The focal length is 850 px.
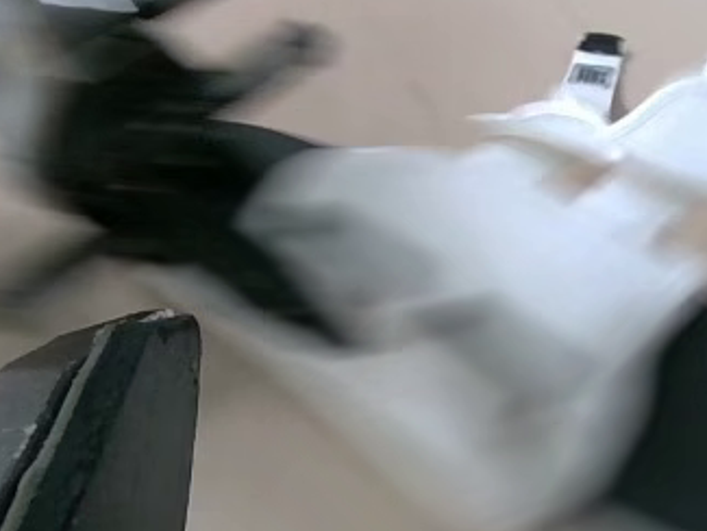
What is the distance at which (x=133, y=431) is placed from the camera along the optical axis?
0.253 feet

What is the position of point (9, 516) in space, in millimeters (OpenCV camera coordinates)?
(-24, 18, 61)

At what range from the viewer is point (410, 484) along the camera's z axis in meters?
0.228

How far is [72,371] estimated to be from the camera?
2.98 inches

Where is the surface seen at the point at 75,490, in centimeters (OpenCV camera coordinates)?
(-2.1, 1.7, 6.5)

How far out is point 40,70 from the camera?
0.229 metres

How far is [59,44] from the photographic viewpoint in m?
0.224

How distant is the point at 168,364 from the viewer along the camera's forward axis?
0.091 meters

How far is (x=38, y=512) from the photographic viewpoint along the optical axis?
62 mm

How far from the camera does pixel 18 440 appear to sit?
6.7 cm

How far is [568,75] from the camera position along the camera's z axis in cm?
41.6
